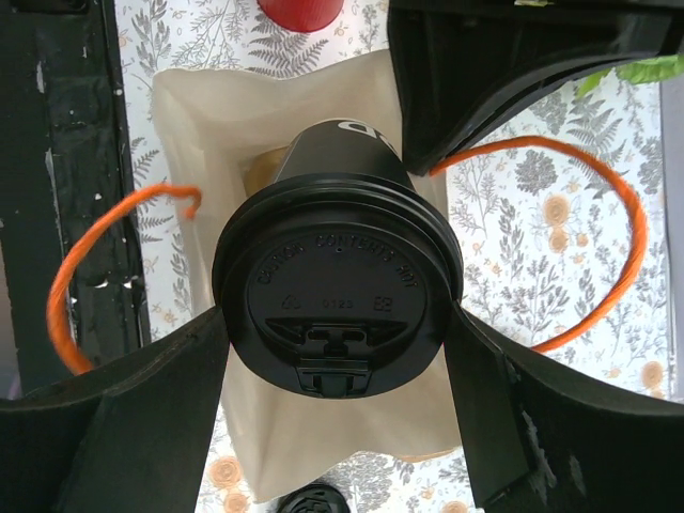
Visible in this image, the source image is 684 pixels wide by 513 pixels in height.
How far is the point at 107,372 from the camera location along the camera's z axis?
0.285 feet

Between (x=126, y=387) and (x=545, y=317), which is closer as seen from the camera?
(x=126, y=387)

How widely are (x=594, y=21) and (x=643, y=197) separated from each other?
0.606 m

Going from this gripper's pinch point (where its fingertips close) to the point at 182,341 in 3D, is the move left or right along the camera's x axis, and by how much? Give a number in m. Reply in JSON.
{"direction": "left", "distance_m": 0.039}

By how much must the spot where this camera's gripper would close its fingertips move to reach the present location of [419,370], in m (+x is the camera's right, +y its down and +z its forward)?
(0.029, 0.020, 0.002)

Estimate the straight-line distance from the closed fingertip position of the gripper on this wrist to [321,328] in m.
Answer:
0.012

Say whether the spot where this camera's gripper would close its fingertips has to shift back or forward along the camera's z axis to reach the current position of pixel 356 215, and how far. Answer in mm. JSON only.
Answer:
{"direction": "back", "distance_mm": 26}

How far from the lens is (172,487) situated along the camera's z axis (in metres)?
0.095

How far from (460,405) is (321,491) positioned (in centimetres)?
43.3

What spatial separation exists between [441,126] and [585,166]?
0.489 meters

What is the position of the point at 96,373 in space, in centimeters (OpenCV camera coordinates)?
(-5.1, 2.3, 8.7)

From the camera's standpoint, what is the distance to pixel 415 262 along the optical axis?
12.8cm

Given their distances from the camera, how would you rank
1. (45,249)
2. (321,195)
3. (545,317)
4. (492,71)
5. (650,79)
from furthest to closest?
(545,317) → (650,79) → (45,249) → (492,71) → (321,195)

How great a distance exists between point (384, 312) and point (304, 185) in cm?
4.9

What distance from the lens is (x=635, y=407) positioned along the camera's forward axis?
6.4cm

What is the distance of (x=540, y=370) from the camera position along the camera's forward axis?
0.089m

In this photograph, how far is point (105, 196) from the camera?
44.5 centimetres

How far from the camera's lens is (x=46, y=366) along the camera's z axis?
1.435 ft

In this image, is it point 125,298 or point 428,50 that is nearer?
point 428,50

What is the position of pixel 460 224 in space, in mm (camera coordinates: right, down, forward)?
(149, -46, 533)

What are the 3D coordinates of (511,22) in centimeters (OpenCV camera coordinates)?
(5.4, -7.6, 13.3)

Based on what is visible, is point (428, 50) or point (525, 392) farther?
point (428, 50)

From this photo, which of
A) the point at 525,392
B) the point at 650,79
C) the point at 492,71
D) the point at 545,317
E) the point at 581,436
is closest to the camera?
the point at 581,436

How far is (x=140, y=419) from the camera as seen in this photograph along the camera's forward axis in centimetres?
8.0

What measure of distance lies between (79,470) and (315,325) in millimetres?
85

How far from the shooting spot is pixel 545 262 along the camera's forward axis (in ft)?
1.845

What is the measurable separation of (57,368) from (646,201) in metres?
0.779
